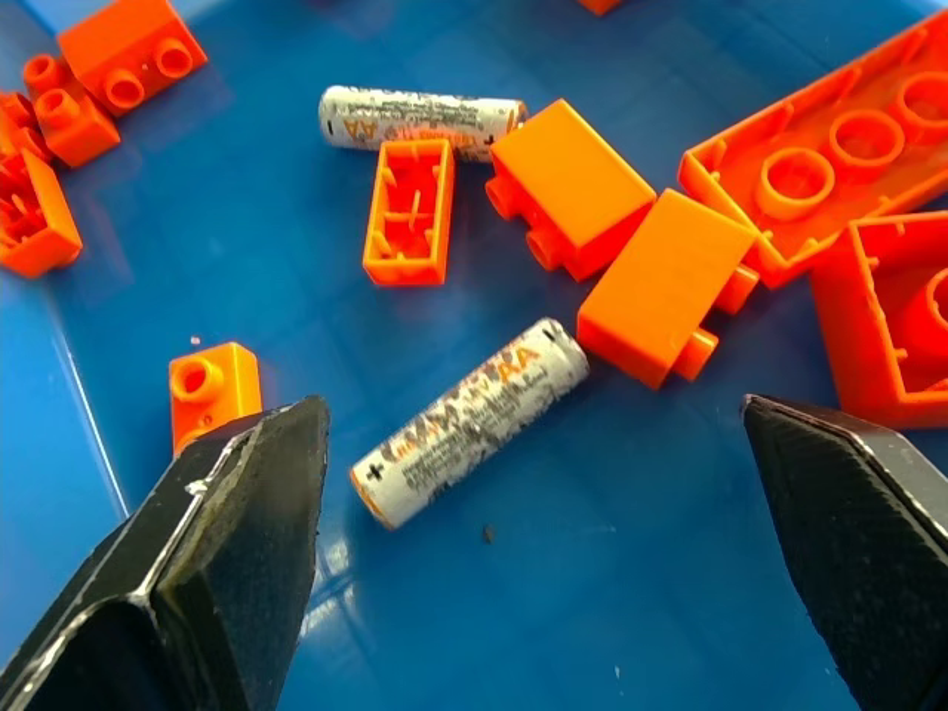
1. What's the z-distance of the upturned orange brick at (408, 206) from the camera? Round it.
5 inches
